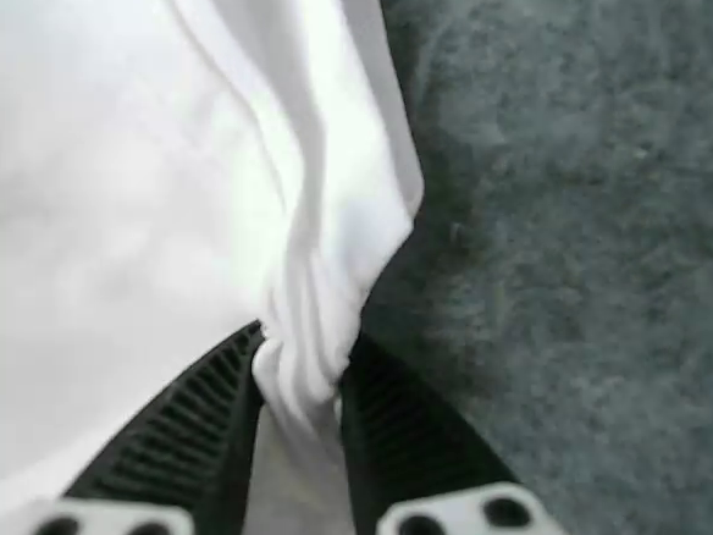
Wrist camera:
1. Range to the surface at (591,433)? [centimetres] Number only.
13.1
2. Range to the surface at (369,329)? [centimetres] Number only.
13.5
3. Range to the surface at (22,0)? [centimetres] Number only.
11.9
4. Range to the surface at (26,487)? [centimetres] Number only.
14.9
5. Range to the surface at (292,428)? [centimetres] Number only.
12.4
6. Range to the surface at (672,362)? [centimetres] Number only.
12.3
